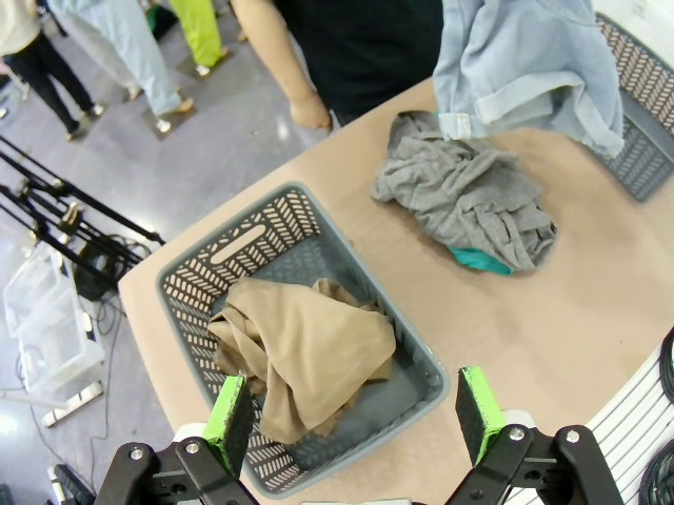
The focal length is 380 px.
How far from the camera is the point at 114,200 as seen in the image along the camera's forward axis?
185.8 centimetres

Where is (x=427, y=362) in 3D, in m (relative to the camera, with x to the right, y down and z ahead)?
(0.093, 0.110, 0.374)

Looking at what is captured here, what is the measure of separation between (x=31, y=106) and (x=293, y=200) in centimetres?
388.6

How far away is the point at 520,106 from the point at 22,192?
123.7cm

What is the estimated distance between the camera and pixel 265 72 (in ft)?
6.458

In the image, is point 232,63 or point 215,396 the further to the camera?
point 232,63

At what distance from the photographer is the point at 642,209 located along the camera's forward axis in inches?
18.34

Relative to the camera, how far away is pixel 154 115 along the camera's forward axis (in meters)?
2.048

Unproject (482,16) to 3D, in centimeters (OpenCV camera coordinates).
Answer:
(12.1, -19.6, 25.6)

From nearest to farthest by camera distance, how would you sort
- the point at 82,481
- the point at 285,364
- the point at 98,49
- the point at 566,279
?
the point at 285,364
the point at 566,279
the point at 82,481
the point at 98,49

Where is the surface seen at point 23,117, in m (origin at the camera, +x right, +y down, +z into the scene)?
(-3.019, -1.328, 2.614)

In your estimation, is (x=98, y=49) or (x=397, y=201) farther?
(x=98, y=49)

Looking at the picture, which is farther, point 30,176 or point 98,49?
point 98,49

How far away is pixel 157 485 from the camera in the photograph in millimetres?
80

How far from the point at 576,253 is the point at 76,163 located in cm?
269.9

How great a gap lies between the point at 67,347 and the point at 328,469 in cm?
184.1

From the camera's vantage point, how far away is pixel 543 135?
1.793 ft

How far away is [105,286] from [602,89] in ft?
6.393

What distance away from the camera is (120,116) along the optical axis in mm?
2140

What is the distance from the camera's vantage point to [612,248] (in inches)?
18.07

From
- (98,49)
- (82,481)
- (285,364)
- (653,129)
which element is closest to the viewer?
(285,364)

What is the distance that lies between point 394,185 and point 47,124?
328.0cm

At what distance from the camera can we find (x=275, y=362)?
0.374 meters
